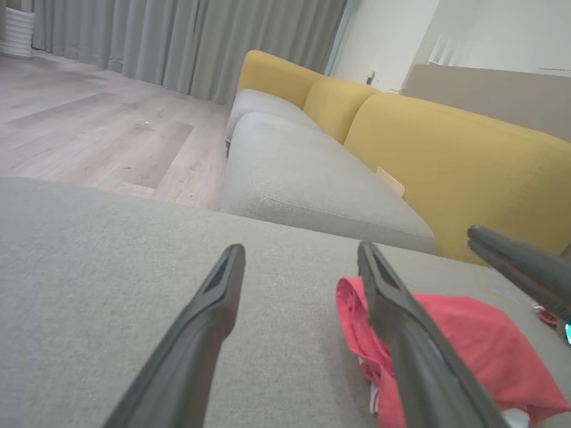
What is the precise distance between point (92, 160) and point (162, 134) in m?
0.66

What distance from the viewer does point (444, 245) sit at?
814 mm

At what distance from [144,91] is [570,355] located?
3.25m

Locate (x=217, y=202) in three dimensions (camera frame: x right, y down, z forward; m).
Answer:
(-0.290, -0.049, 1.272)

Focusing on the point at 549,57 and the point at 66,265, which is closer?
the point at 66,265

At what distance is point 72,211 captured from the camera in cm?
33.4

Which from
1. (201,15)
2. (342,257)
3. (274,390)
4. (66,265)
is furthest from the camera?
(201,15)

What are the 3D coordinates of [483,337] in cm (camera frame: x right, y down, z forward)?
(17.9, 11.2, 24.7)

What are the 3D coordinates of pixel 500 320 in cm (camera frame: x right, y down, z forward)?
(21.1, 10.5, 26.7)

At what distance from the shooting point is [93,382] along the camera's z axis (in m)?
0.18

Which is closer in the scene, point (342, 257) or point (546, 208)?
point (342, 257)

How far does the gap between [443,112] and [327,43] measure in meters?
2.89

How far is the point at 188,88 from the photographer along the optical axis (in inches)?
135.18

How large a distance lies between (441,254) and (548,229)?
265 mm

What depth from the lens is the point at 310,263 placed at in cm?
36.8

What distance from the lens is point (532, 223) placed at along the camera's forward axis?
0.69 m

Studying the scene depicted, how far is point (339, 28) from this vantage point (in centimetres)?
332.2

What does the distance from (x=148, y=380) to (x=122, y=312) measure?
0.20 m

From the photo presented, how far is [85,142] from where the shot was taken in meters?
1.39

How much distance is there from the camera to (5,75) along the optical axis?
6.328 feet

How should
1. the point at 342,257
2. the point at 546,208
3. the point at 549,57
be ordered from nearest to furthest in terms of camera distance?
the point at 342,257 → the point at 546,208 → the point at 549,57

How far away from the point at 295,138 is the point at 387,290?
44.31 inches
